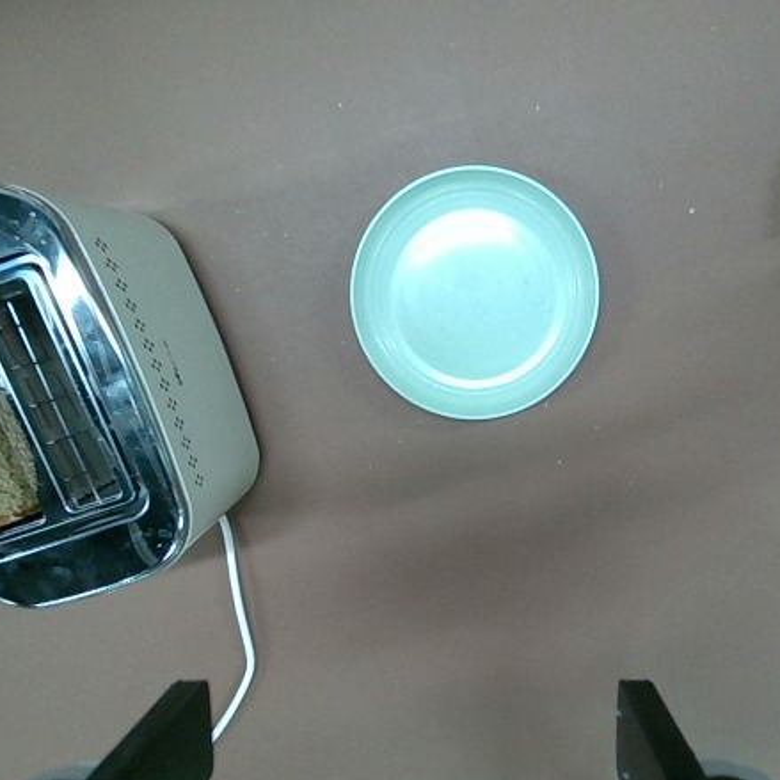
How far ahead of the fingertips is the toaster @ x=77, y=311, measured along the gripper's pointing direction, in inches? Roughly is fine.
10 in from the fingertips.
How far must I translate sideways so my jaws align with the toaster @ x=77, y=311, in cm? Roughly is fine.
My estimate is 21 cm to the left.
